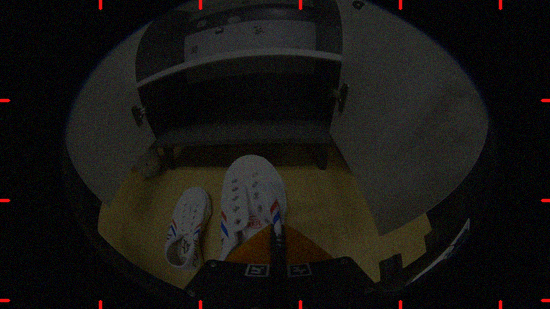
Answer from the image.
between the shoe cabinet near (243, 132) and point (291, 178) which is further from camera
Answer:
point (291, 178)
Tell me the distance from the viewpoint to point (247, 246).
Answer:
0.093 m
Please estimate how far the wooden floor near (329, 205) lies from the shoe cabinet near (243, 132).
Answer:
0.262 m
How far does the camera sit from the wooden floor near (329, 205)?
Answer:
0.287 m
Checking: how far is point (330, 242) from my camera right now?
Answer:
0.216 m
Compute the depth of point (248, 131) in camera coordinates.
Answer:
0.307 m
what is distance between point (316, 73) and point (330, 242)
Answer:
0.557 m
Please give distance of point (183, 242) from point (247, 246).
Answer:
0.184 m
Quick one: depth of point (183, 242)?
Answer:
0.170 m
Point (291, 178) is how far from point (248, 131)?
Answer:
0.163 m
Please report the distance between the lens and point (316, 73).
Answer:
0.420 m
